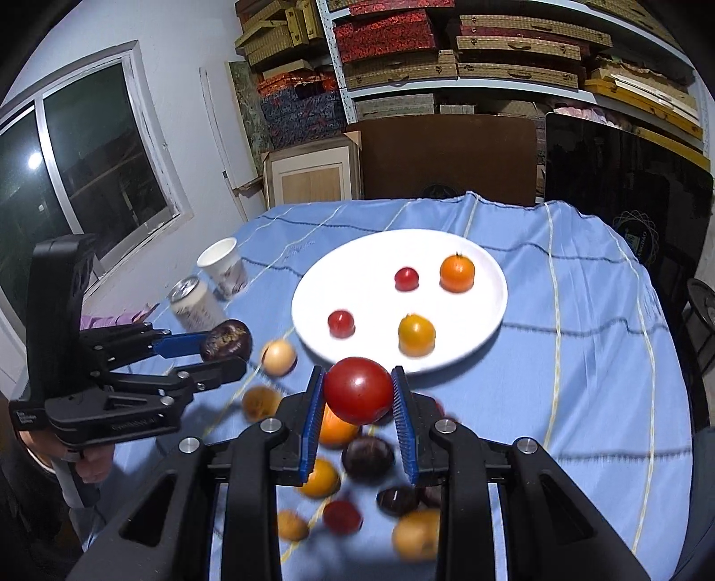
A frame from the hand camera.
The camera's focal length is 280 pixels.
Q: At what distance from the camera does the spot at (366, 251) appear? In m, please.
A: 0.414 m.
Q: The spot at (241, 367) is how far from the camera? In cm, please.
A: 17.3 cm.
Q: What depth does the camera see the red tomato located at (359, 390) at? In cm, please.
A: 10.7 cm.
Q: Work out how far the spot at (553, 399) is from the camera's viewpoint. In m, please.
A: 0.200 m.
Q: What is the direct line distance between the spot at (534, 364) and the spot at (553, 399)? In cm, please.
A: 4.6 cm.
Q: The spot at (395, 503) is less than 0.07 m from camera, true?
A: No.
